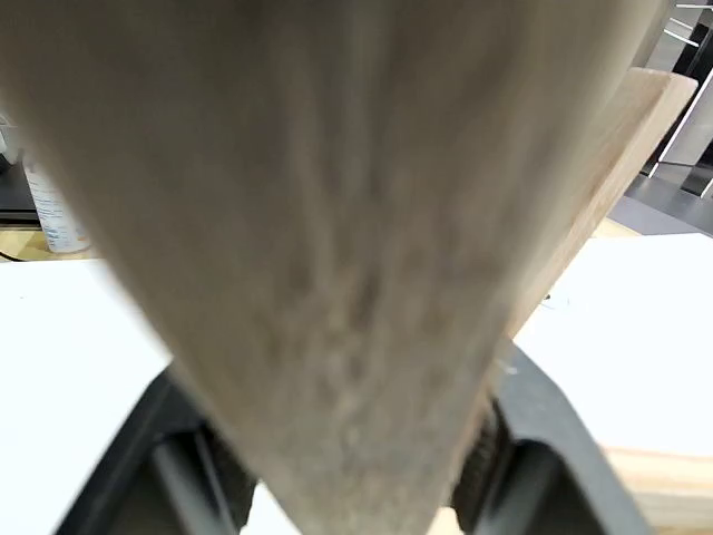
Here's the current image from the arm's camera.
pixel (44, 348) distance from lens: 24.4 centimeters
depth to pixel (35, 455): 18.7 centimeters
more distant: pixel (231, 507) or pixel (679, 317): Pixel (679, 317)
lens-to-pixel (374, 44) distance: 3.3 centimeters
